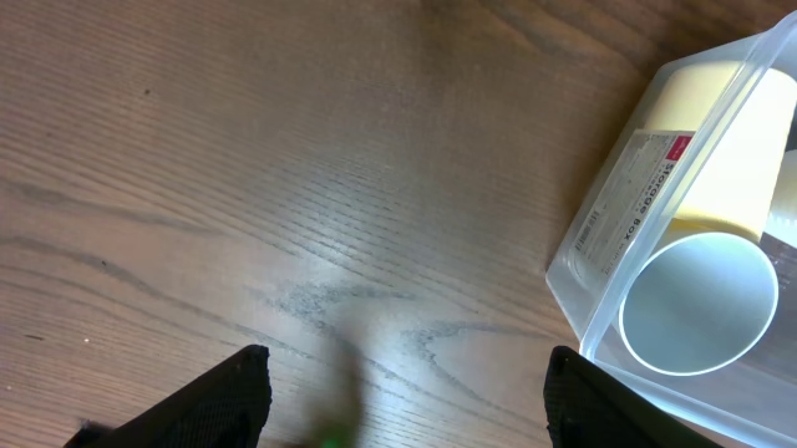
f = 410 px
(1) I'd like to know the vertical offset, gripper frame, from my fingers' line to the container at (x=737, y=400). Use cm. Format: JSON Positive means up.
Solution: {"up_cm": -18.7}
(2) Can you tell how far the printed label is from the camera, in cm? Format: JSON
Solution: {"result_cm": 22.4}
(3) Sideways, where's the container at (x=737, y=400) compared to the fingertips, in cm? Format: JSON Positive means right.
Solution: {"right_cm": 26.2}
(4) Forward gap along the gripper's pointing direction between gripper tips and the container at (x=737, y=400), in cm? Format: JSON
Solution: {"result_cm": 14.9}
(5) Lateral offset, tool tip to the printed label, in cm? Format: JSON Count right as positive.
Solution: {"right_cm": 11.0}
